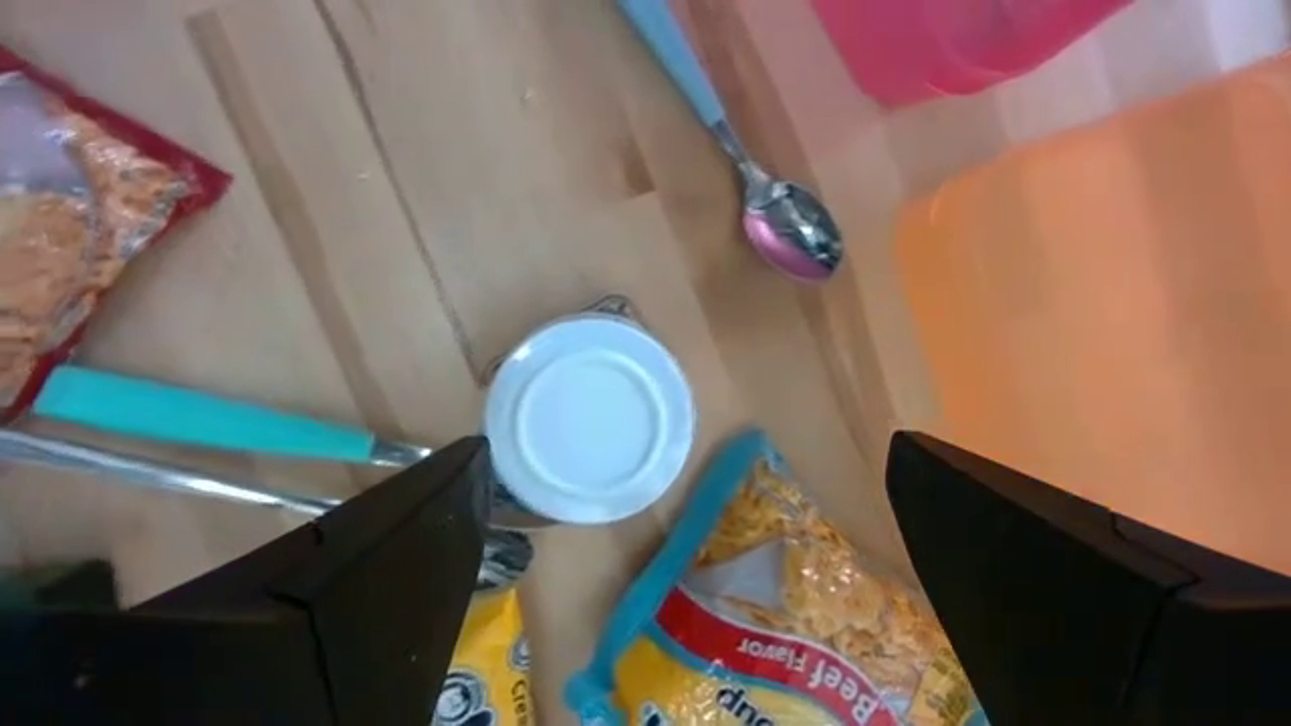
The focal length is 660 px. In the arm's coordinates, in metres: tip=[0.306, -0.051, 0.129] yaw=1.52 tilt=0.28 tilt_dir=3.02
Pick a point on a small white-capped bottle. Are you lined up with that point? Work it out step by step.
Small white-capped bottle: at (590, 426)
Spot straight below the gripper: (687, 432)
Gap right in the image ≈ -0.021 m
Gap up in the image ≈ 0.002 m
Image right, in the arm's axes = (cos(yaw), sin(yaw)) = (cos(1.52), sin(1.52)) = (0.051, 0.999)
Image up, in the arm's axes = (-sin(yaw), cos(yaw)) = (-0.999, 0.051)
Move = gap right × image right + gap up × image up = -0.021 × (0.051, 0.999) + 0.002 × (-0.999, 0.051) = (-0.003, -0.021) m
New position = tip + move = (0.306, -0.051) + (-0.003, -0.021) = (0.303, -0.072) m
Distance to move = √((-0.003)² + (-0.021)²) = 0.021 m
Lined up (within 0.02 m)? 0.021 ≥ 0.02, so no
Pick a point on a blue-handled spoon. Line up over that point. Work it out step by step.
Blue-handled spoon: at (787, 226)
Spot straight below the gripper: (687, 432)
Gap right in the image ≈ 0.044 m
Gap up in the image ≈ 0.056 m
Image right, in the arm's axes = (cos(yaw), sin(yaw)) = (cos(1.52), sin(1.52)) = (0.051, 0.999)
Image up, in the arm's axes = (-sin(yaw), cos(yaw)) = (-0.999, 0.051)
Move = gap right × image right + gap up × image up = 0.044 × (0.051, 0.999) + 0.056 × (-0.999, 0.051) = (-0.054, 0.047) m
New position = tip + move = (0.306, -0.051) + (-0.054, 0.047) = (0.252, -0.004) m
Distance to move = √((-0.054)² + 0.047²) = 0.072 m
Lined up already (within 0.02 m)? 0.072 ≥ 0.02, so no
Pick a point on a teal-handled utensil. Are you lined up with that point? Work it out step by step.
Teal-handled utensil: at (192, 422)
Spot straight below the gripper: (687, 432)
Gap right in the image ≈ -0.164 m
Gap up in the image ≈ -0.013 m
Image right, in the arm's axes = (cos(yaw), sin(yaw)) = (cos(1.52), sin(1.52)) = (0.051, 0.999)
Image up, in the arm's axes = (-sin(yaw), cos(yaw)) = (-0.999, 0.051)
Move = gap right × image right + gap up × image up = -0.164 × (0.051, 0.999) + (-0.013) × (-0.999, 0.051) = (0.005, -0.164) m
New position = tip + move = (0.306, -0.051) + (0.005, -0.164) = (0.311, -0.215) m
Distance to move = √(0.005² + (-0.164)²) = 0.164 m
Lined up (within 0.02 m)? 0.164 ≥ 0.02, so no
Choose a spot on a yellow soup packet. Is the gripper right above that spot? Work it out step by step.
Yellow soup packet: at (797, 608)
Spot straight below the gripper: (687, 432)
Gap right in the image ≈ 0.045 m
Gap up in the image ≈ -0.073 m
Image right, in the arm's axes = (cos(yaw), sin(yaw)) = (cos(1.52), sin(1.52)) = (0.051, 0.999)
Image up, in the arm's axes = (-sin(yaw), cos(yaw)) = (-0.999, 0.051)
Move = gap right × image right + gap up × image up = 0.045 × (0.051, 0.999) + (-0.073) × (-0.999, 0.051) = (0.075, 0.041) m
New position = tip + move = (0.306, -0.051) + (0.075, 0.041) = (0.381, -0.010) m
Distance to move = √(0.075² + 0.041²) = 0.085 m
Lined up (within 0.02 m)? 0.085 ≥ 0.02, so no
